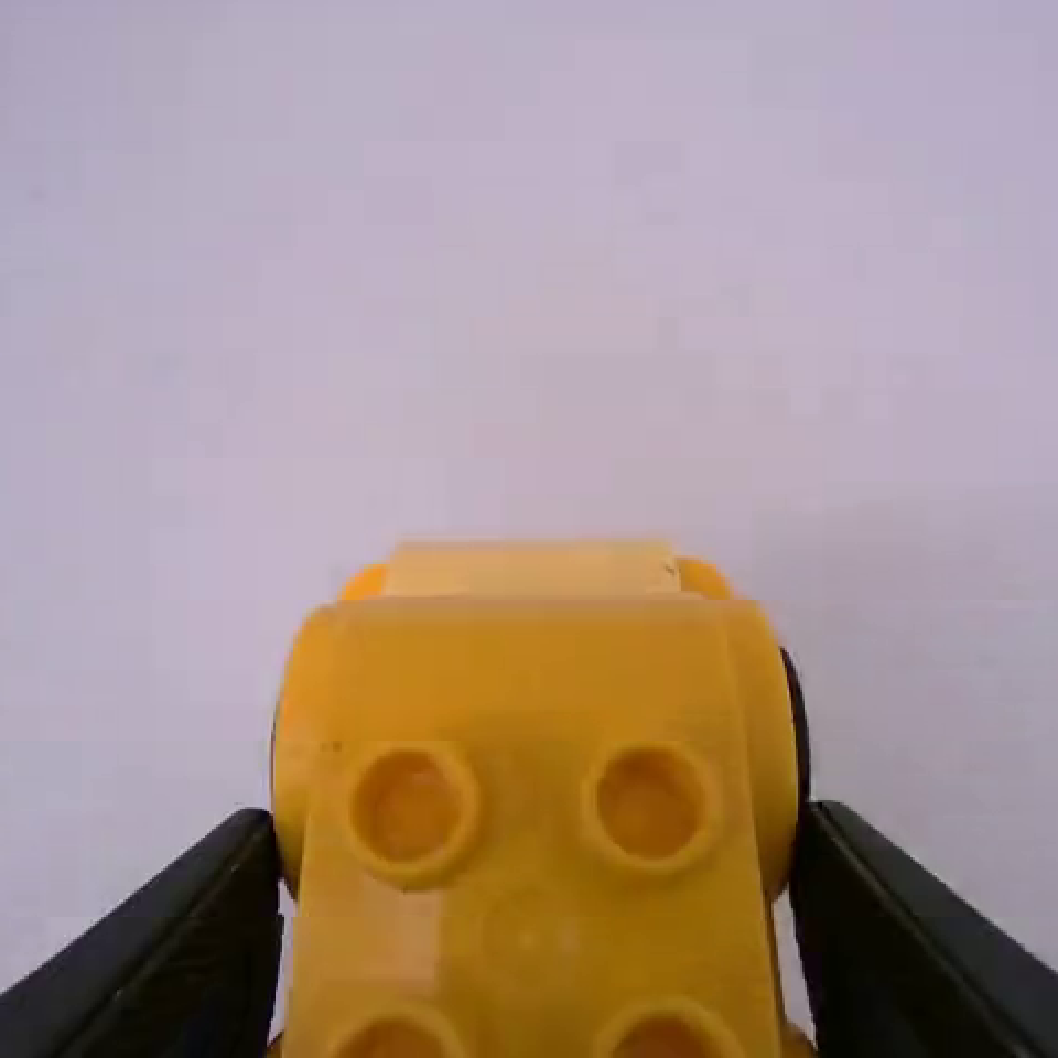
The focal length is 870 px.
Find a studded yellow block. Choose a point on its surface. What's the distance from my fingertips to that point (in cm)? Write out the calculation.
Where the fingertips would meet: pixel (549, 856), depth ≈ 9.5 cm
Studded yellow block: pixel (527, 827), depth ≈ 7.0 cm
Ahead = object depth - fingertip depth = 7.0 - 9.5 = -2.5 cm
Right of the fingertips ≈ -0.2 cm
Down from the fingertips ≈ -1.1 cm
Distance = sqrt(ahead^2 + right^2 + down^2) = sqrt((-2.5)^2 + (-0.2)^2 + (-1.1)^2) = 2.7 cm
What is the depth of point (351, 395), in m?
0.195
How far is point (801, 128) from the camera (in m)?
0.209
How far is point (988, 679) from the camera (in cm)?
18.3
